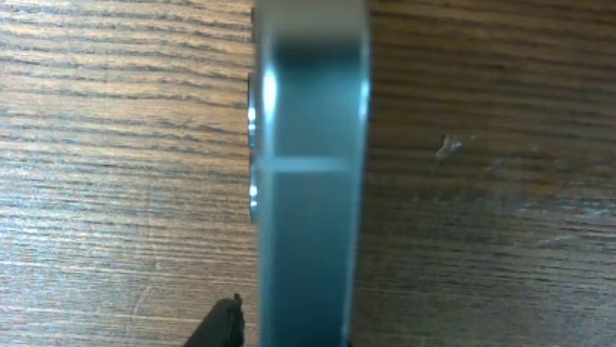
* **sensor-to-pixel (172, 215) distance:** 11.5cm
* **lens-to-pixel (126, 33) distance:** 9.7cm
* **pixel (180, 37) depth estimate:** 9.8cm
